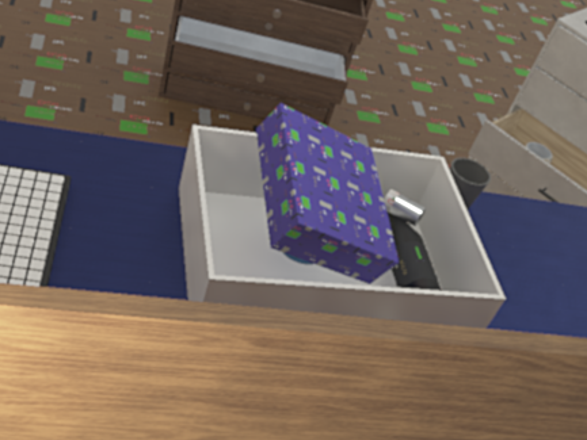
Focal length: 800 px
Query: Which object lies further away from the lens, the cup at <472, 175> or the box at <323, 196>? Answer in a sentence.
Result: I'd go with the cup.
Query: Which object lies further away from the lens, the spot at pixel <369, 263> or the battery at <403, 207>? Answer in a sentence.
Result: I'd go with the battery at <403, 207>.
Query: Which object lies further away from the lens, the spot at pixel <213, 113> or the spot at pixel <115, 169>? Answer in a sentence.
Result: I'd go with the spot at pixel <213, 113>.
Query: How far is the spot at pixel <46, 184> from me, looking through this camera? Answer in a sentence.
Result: I'd say 113.8cm.
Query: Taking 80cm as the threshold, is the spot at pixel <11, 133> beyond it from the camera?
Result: Yes.
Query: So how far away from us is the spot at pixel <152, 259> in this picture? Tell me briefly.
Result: Somewhere near 110.9cm.
